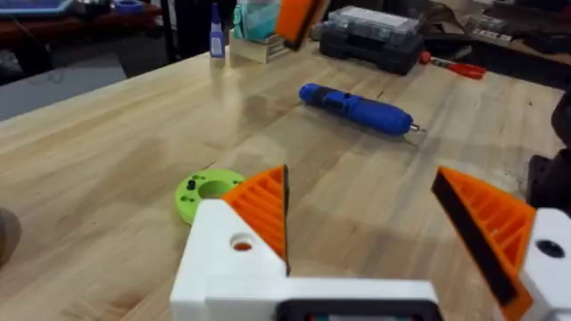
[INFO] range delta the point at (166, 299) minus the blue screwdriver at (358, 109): -0.251 meters
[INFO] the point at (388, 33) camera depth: 0.757 meters
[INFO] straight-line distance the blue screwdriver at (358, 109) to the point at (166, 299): 0.406 meters
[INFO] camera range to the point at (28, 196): 0.384 meters
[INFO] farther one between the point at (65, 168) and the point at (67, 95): The point at (67, 95)
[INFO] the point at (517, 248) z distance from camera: 0.114 meters
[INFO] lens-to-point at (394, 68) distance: 0.766 meters
